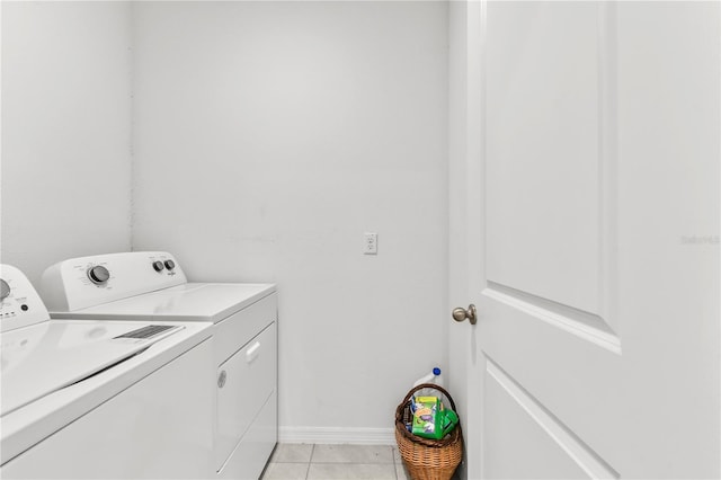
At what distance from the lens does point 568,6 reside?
0.57 meters

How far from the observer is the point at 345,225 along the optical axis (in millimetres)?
1794

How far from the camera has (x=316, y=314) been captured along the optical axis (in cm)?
179

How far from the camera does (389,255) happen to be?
1.79 m

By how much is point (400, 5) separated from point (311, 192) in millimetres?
1072

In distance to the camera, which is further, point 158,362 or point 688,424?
point 158,362

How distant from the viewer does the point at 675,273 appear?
15.3 inches

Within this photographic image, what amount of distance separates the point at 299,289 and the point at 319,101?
99 cm

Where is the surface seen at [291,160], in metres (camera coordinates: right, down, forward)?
(-0.36, -0.42, 1.80)

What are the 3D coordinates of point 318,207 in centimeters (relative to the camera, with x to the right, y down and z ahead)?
(-22, -17, 180)

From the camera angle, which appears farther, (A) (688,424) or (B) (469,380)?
(B) (469,380)

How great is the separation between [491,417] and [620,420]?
48 centimetres

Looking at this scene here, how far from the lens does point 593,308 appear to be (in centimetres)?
52

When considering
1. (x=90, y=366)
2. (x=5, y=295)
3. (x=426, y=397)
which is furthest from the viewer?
(x=426, y=397)

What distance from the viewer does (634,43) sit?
0.44 meters

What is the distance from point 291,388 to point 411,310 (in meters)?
0.75

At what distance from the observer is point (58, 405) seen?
0.54 metres

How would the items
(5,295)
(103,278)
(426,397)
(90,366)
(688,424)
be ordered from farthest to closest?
(426,397)
(103,278)
(5,295)
(90,366)
(688,424)

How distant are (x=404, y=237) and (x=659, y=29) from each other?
141 cm

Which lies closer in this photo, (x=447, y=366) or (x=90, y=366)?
(x=90, y=366)

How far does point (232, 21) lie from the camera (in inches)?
70.7

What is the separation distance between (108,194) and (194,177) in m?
0.39

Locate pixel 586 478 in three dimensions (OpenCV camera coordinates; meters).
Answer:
(0.35, 0.37, 0.54)
